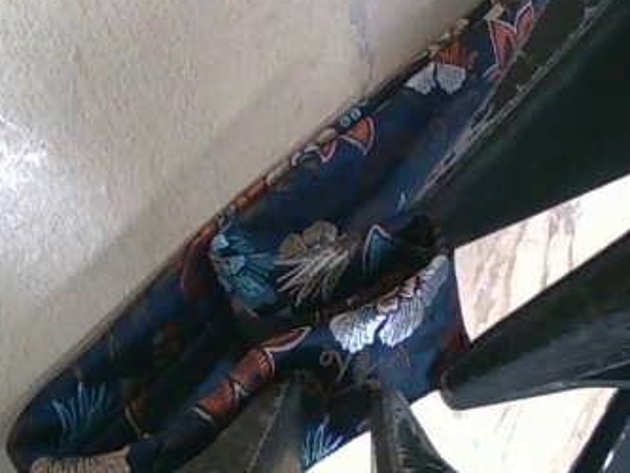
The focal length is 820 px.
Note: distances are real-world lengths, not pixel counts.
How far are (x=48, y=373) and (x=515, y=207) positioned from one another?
96mm

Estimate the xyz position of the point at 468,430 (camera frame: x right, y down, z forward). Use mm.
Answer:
(52, 66, 273)

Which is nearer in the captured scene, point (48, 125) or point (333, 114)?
point (48, 125)

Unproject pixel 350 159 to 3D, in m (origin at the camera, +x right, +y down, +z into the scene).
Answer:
(0.008, -0.017, 0.185)

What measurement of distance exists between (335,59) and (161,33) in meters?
0.049

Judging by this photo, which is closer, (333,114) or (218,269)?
(218,269)

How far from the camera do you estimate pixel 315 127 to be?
19.2cm

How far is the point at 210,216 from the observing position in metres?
0.174

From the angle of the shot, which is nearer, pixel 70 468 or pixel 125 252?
pixel 70 468

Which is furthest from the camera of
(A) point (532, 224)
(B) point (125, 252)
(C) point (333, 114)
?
(A) point (532, 224)

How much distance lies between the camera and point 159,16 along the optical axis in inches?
6.16

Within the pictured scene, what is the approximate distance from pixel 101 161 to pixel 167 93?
0.019m

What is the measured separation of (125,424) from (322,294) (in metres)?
0.044

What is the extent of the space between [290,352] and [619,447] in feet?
0.954

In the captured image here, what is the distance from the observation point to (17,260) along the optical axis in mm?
145

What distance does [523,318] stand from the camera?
0.454 ft

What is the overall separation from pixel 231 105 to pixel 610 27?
77 millimetres

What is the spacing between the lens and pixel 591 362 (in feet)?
0.475

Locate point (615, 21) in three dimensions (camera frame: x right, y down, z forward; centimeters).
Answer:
(5.0, -3.5, 13.2)

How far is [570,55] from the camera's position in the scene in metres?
0.136

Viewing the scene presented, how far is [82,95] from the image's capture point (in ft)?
0.486

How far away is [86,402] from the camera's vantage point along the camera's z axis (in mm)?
150

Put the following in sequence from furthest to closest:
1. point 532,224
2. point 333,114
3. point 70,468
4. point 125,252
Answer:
point 532,224
point 333,114
point 125,252
point 70,468
